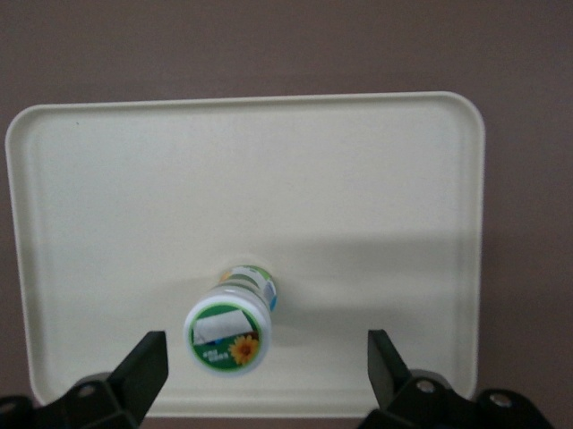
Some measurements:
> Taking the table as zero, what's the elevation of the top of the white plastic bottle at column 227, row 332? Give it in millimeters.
97
